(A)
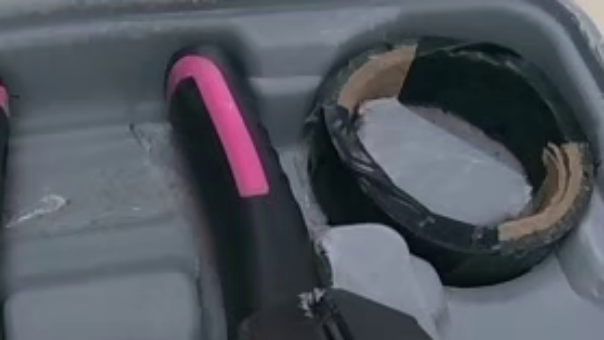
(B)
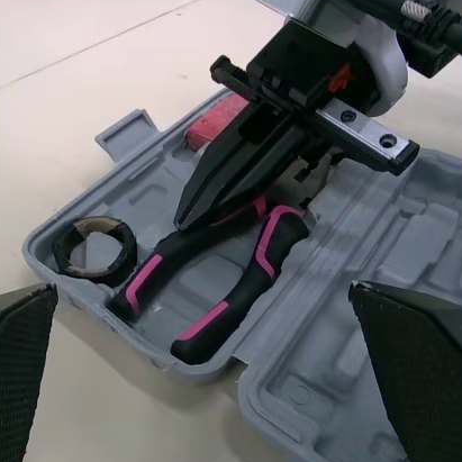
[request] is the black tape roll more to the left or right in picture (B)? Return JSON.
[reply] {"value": "left"}
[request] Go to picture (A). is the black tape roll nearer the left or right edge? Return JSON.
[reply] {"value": "right"}
